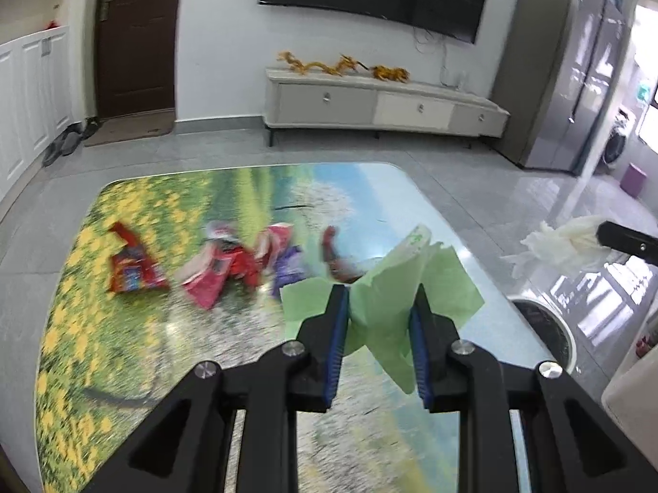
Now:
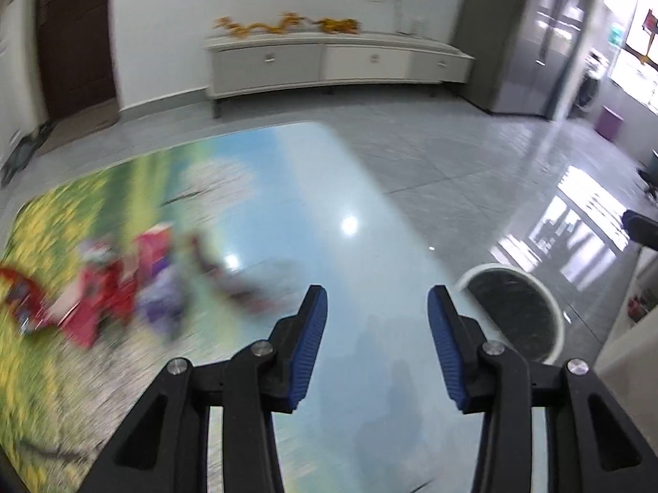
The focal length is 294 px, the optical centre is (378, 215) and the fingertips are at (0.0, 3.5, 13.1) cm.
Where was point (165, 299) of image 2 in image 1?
[299, 275]
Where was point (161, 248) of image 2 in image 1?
[287, 240]
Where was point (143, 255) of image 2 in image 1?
[273, 243]
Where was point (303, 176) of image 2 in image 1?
[390, 205]
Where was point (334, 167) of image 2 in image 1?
[413, 202]
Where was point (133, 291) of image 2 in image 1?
[262, 268]
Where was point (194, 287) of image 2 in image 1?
[318, 271]
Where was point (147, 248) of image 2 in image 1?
[276, 238]
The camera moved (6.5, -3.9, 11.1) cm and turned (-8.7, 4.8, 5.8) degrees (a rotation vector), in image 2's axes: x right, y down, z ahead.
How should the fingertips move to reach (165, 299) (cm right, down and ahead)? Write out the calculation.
Same point in image 1: (299, 275)
Lens distortion: too large to triangulate
Depth by eye ~ 19.8 cm
Right of the camera ~ -18.4 cm
Down from the camera ~ 7.2 cm
From the fingertips = (right, down, depth) - fingertips = (-18.4, 7.2, 19.8) - (0.0, 3.5, 13.1) = (-18.4, 3.7, 6.7) cm
Between the fingers? no
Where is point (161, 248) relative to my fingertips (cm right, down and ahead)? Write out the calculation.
Same point in image 1: (287, 240)
Lens distortion: too large to triangulate
Depth by eye ~ 22.3 cm
Right of the camera ~ -20.5 cm
Down from the camera ~ 3.1 cm
From the fingertips = (right, down, depth) - fingertips = (-20.5, 3.1, 22.3) - (0.0, 3.5, 13.1) = (-20.5, -0.4, 9.2) cm
Between the fingers? no
